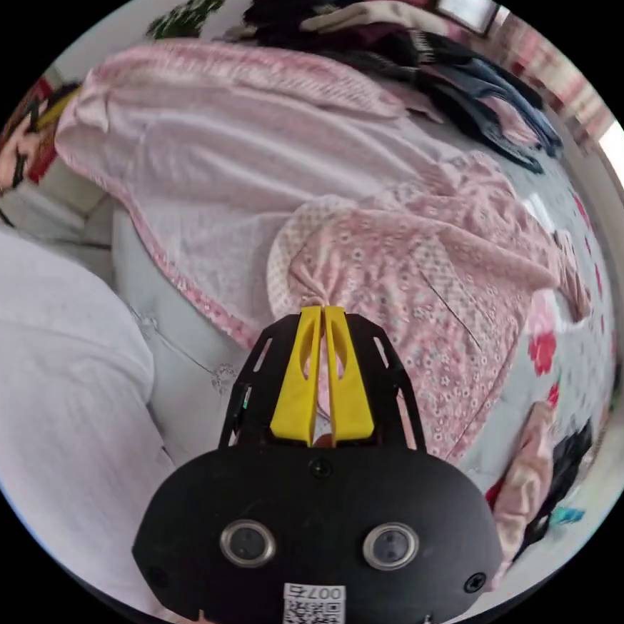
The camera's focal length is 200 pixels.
Q: I want to know how far the jacket at <370, 249> is from the camera. (in centimeters) Return JSON.
A: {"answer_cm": 20.3}
Q: How far is point <430, 282> from where the picture was taken? (in centimeters) Return JSON.
A: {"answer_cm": 20.3}
Q: How much distance separates the camera from point <229, 381>? (in centimeters) Return JSON.
A: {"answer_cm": 19.6}
Q: Does the gap between the lens and point <438, 320> exceed 9 cm? Return JSON.
A: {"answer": true}
Q: What is the distance between the camera and point <370, 285>? (in centimeters) Return JSON.
A: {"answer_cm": 20.4}
Q: Depth reading at point <395, 297>? (in centimeters) Return JSON.
A: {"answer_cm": 20.3}
Q: What's the camera's distance to point <455, 185>? (in centimeters) Return JSON.
A: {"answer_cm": 20.8}
